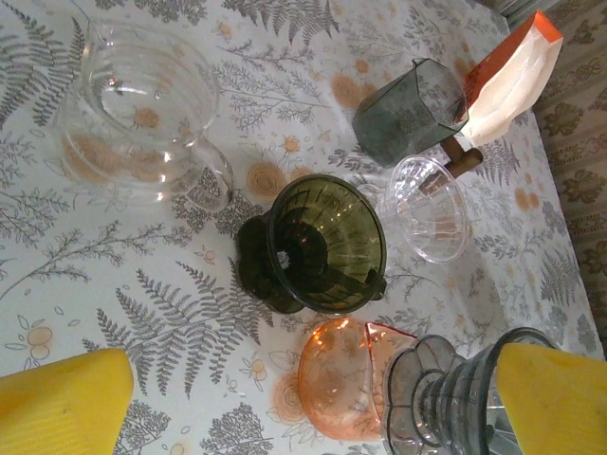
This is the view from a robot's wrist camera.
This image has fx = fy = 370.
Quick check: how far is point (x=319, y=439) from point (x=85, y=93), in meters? 0.344 m
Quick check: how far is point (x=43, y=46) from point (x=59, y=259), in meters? 0.165 m
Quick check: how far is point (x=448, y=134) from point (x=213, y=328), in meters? 0.295 m
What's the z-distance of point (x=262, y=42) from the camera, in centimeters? 39.4 cm
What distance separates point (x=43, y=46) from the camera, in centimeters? 27.8 cm
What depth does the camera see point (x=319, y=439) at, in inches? 12.5 in
